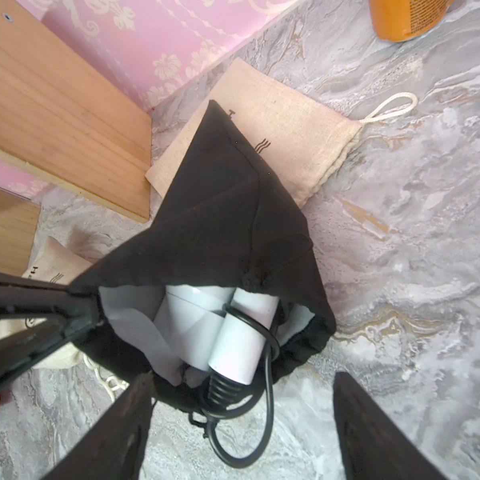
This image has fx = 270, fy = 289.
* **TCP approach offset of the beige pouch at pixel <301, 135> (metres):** 0.24
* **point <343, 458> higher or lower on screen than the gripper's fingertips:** lower
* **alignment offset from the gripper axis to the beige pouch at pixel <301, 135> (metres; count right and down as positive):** (+0.06, -0.05)
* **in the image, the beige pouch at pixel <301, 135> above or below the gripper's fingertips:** above
